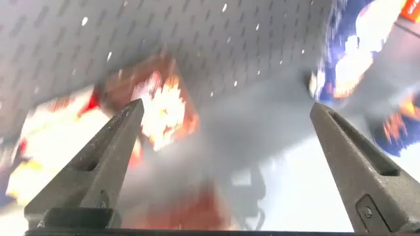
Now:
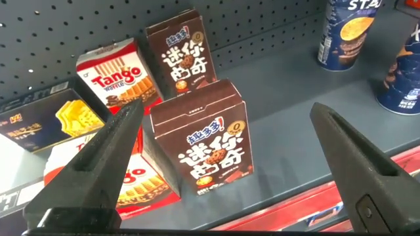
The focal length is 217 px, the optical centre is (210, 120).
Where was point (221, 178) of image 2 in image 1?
out of view
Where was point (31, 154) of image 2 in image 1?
out of view
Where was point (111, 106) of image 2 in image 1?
hidden
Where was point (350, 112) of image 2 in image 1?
hidden
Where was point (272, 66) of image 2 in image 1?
[258, 96]
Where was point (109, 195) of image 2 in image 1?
on the gripper
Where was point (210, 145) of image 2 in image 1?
out of view
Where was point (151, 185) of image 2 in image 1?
out of view
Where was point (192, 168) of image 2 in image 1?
out of view
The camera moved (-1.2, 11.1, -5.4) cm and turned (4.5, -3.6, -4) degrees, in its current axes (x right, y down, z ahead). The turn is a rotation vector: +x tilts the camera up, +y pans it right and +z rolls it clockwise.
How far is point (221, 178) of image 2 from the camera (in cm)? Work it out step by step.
Same point in image 1: out of view, so can't triangulate
Depth ~ 29.7 cm
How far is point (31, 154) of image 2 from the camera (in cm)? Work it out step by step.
Same point in image 1: out of view, so can't triangulate
Depth ~ 44.3 cm
